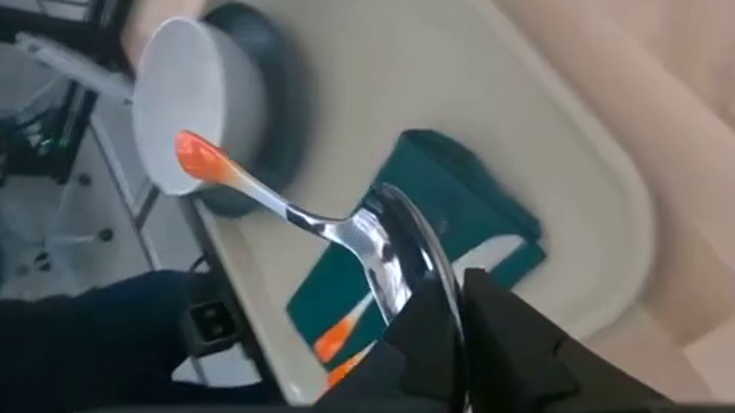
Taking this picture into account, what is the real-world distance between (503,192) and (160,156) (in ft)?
1.069

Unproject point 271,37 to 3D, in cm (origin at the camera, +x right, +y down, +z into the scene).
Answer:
(-8.1, -14.5, 44.8)

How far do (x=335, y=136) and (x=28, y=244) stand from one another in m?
3.327

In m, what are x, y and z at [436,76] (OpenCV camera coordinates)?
(0.049, -0.092, 0.360)

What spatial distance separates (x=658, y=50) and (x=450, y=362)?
0.862 feet

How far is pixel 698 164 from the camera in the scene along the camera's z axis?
0.250m

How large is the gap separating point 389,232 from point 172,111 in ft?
1.409

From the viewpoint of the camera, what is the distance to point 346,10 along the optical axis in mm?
414

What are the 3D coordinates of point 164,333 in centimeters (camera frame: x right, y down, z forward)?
(-20.6, 13.0, 54.3)

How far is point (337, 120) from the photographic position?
43.0 cm

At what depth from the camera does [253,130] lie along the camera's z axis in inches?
17.01

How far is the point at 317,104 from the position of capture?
44.5 cm

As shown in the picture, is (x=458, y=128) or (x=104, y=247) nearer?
(x=458, y=128)

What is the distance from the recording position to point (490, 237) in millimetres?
323

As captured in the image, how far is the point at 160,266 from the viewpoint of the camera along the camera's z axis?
8.384 ft

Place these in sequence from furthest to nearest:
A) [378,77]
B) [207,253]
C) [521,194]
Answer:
[207,253] → [378,77] → [521,194]

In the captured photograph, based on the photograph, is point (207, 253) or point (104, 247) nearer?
point (207, 253)

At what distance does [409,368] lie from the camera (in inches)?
2.45

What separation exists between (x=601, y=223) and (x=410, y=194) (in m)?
0.130

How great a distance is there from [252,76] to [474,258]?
0.775ft

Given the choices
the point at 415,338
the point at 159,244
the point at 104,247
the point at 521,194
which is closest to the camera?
the point at 415,338

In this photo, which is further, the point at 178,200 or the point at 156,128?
the point at 178,200

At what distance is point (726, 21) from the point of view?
0.238m
